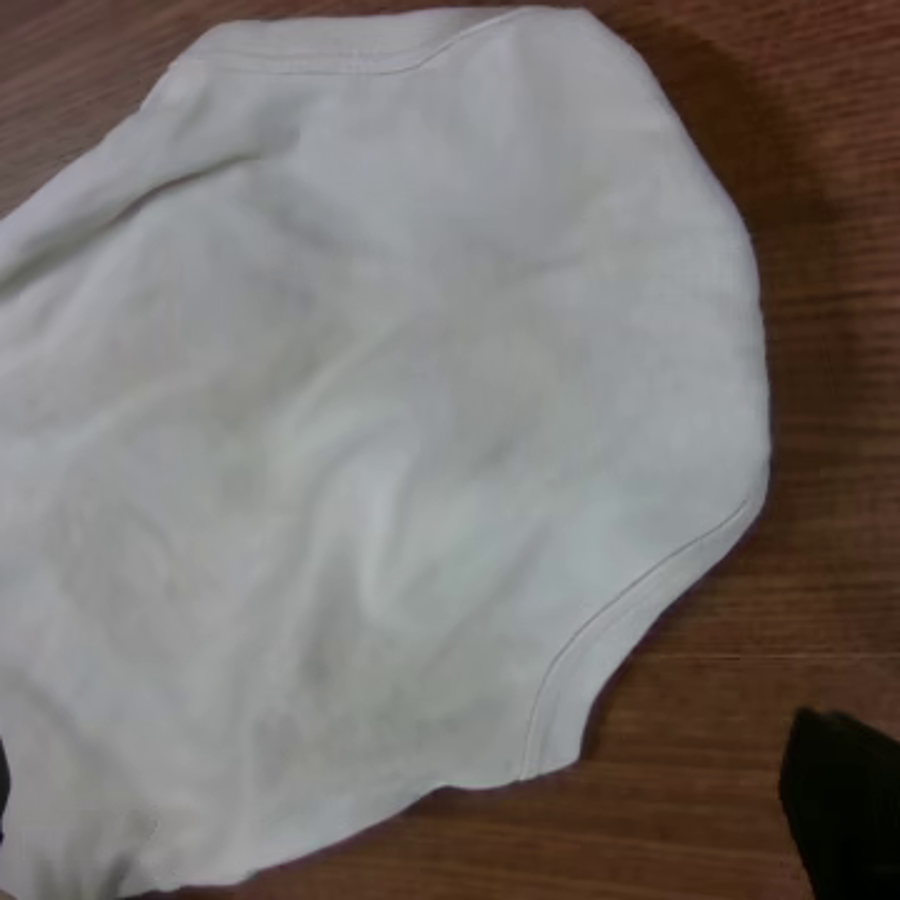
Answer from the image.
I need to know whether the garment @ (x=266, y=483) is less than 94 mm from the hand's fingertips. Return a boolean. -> false
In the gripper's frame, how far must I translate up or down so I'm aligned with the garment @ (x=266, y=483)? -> down 29 mm
